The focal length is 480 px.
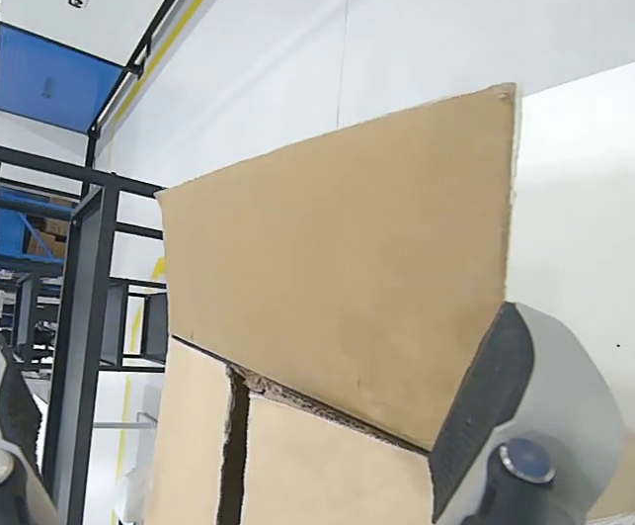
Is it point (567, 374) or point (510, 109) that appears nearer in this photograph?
point (567, 374)

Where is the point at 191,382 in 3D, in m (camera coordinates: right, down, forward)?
(-0.092, 0.090, 0.337)

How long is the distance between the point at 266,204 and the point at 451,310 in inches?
4.99

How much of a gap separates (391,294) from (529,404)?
0.10 metres

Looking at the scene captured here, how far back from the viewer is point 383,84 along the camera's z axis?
1.46 m

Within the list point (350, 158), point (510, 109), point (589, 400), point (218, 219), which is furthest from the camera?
point (218, 219)

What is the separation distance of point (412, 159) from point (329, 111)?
5.110 ft

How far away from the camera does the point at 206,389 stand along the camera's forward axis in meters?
0.31

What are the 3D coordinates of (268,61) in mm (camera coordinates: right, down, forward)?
(-216, -836, 2042)

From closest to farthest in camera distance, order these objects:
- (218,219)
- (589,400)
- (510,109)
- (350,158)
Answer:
(589,400), (510,109), (350,158), (218,219)

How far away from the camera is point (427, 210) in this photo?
0.529ft

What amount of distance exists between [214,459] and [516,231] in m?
0.25

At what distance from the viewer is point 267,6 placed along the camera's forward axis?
211.8cm

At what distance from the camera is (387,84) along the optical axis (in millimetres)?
1443

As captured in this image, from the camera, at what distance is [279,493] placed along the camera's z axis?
22.4cm

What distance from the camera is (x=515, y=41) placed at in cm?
112.9

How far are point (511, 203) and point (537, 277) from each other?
203mm

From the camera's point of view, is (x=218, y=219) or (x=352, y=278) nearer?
(x=352, y=278)

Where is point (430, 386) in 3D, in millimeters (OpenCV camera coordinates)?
(36, 41, 158)

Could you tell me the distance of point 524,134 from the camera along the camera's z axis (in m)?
0.35

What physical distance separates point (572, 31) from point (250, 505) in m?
1.13

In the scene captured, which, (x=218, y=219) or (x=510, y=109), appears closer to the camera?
(x=510, y=109)

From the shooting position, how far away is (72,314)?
0.94 metres
